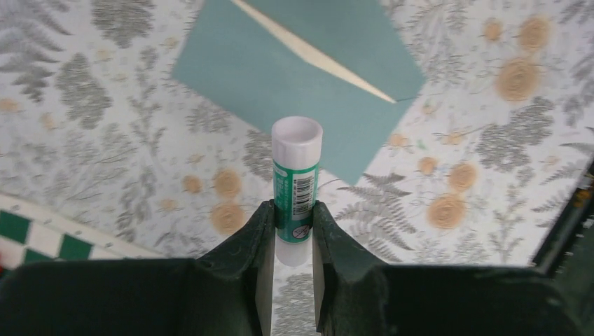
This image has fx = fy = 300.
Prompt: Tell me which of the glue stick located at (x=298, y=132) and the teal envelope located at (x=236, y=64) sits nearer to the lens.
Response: The glue stick.

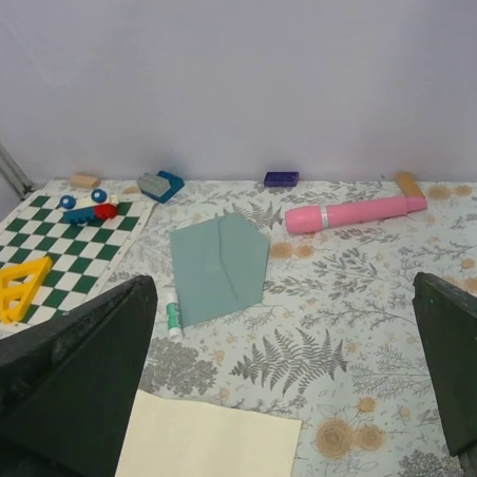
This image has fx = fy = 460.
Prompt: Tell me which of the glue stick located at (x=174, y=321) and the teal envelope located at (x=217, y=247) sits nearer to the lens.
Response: The glue stick.

